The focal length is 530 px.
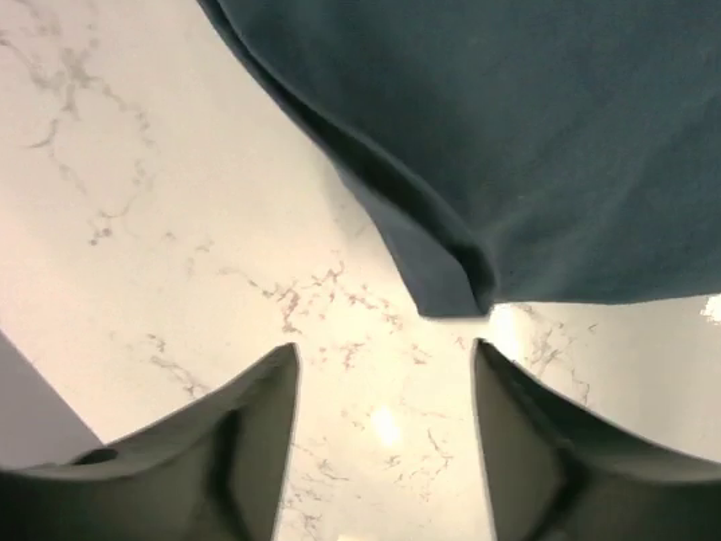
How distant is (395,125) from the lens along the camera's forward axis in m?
0.15

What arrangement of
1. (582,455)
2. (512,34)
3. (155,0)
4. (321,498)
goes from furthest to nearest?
1. (321,498)
2. (155,0)
3. (512,34)
4. (582,455)

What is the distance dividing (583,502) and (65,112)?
19.2 cm

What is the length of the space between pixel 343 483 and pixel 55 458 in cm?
20.4

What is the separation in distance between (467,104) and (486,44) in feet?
0.05

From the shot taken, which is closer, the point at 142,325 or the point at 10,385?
the point at 142,325

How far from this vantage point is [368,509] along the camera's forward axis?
0.30 meters

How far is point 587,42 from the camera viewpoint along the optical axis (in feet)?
0.42

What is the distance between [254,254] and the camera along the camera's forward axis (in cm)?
20.0

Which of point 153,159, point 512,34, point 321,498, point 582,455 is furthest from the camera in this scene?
point 321,498

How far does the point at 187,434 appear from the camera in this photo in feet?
0.28

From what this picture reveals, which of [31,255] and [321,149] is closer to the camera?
[321,149]

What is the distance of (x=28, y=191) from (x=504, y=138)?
17.8 cm

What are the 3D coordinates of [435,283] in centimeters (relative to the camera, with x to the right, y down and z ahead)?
(2.7, 0.5, 18.5)

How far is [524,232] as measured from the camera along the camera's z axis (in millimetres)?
162

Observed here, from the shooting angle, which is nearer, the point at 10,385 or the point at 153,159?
the point at 153,159

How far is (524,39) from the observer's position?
5.17 inches

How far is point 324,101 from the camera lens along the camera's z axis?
0.15 m

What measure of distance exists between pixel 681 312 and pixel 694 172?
0.05m

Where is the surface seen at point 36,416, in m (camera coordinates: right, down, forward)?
(-0.199, 0.090, 0.329)

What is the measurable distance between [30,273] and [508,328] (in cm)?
20.6

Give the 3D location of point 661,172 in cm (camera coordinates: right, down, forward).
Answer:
(8.3, -2.7, 14.1)

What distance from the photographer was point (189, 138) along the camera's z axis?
6.93 inches
